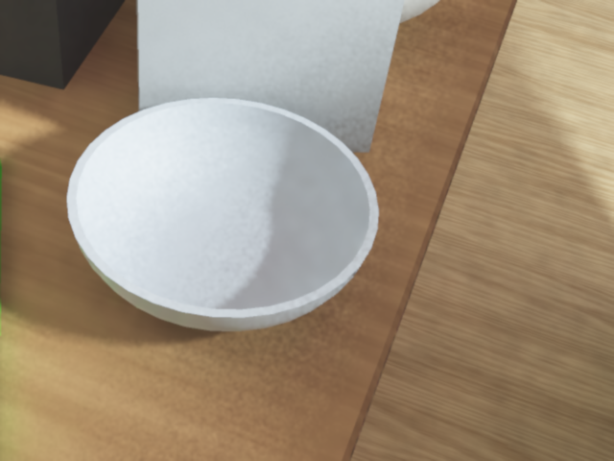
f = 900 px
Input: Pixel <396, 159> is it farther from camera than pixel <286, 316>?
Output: yes
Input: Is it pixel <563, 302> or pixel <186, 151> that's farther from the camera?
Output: pixel <563, 302>
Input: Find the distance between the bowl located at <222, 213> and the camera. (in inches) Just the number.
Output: 13.3
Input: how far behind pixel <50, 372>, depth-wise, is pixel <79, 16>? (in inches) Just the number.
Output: 3.7
